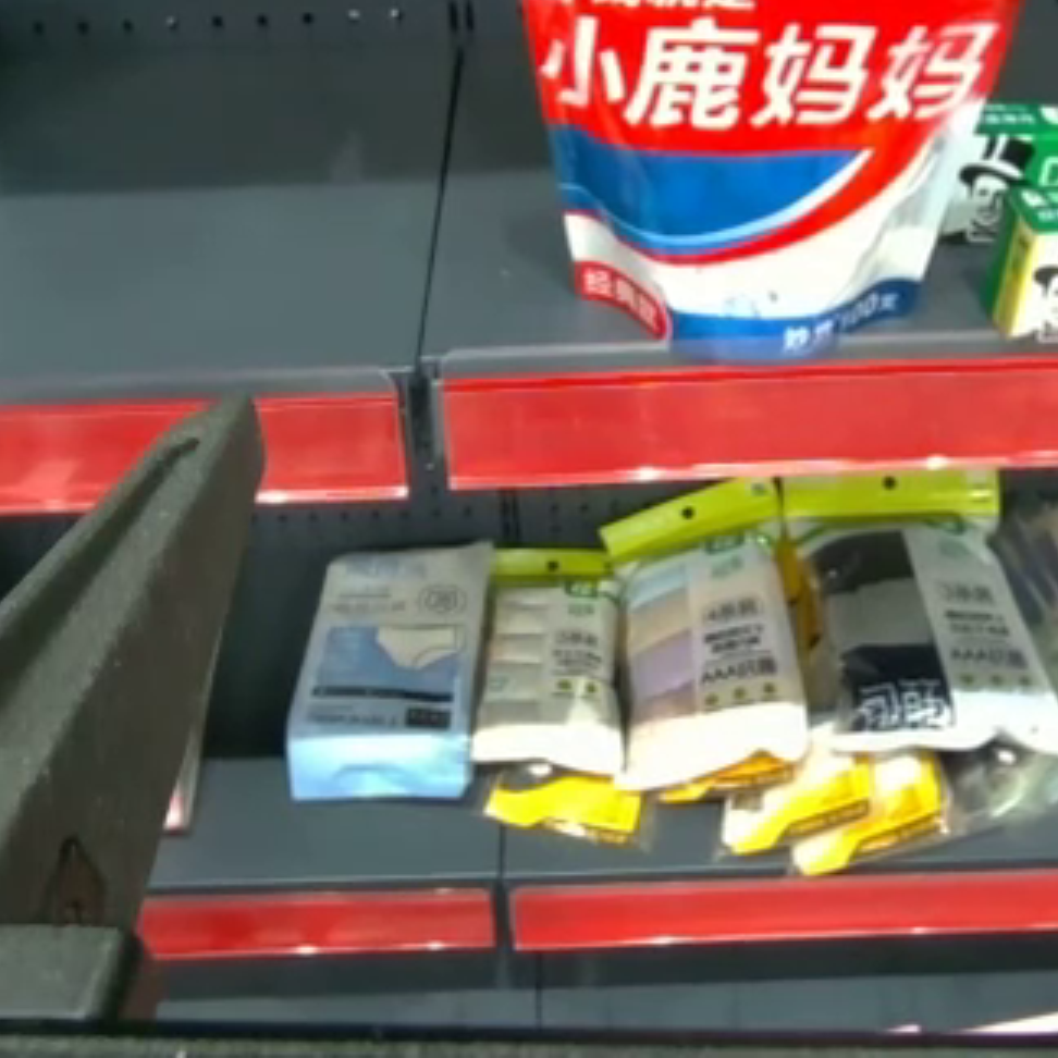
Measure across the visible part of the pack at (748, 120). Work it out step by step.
True size ≈ 13.1 cm
Edge pixels: (546, 120), (971, 120)
Size in pixels = 971 - 546 = 425 px
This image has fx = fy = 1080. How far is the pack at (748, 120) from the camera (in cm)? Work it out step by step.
Depth = focal length × true size / size in pixels = 1080 × 13.1 / 425 = 33.3 cm
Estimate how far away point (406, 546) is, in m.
0.825
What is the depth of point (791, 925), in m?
0.702
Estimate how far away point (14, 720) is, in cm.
8.2
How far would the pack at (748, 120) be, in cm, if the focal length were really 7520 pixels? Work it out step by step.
Depth = focal length × true size / size in pixels = 7520 × 13.1 / 425 = 231.8 cm
